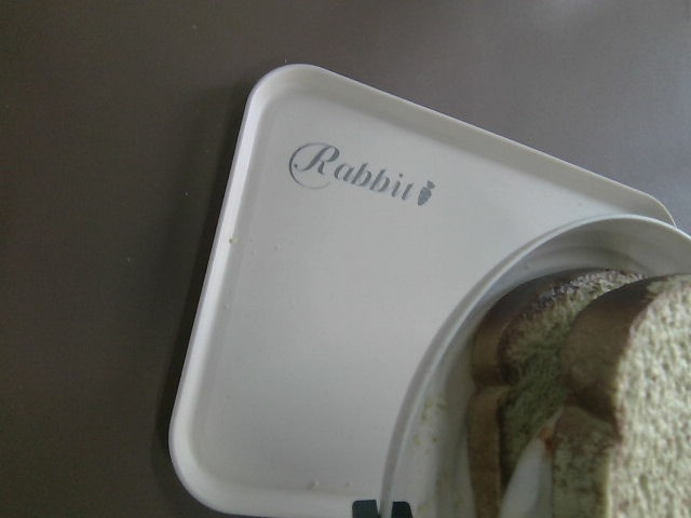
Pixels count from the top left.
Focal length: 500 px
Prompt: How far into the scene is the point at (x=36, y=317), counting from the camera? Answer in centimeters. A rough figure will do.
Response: 21 cm.

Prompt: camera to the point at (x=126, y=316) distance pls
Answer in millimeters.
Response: 226 mm.

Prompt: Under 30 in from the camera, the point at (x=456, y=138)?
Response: Yep.

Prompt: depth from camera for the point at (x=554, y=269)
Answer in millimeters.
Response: 182 mm.

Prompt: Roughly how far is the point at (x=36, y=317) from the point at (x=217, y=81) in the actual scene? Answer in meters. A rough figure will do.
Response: 0.14 m.

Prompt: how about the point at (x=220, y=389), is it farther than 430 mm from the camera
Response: Nope.

